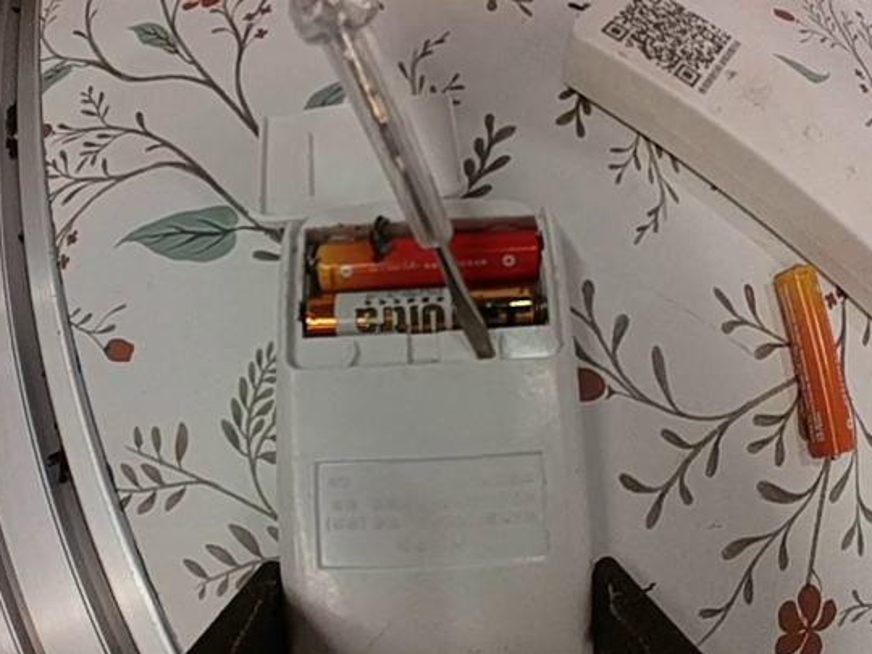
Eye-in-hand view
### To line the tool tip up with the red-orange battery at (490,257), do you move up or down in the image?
up

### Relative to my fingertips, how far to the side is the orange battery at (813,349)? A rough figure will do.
8 centimetres to the right

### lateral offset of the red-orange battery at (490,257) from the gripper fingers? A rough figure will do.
1 centimetre to the right

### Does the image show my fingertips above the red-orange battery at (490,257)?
no

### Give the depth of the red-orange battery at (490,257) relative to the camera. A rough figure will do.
10 centimetres

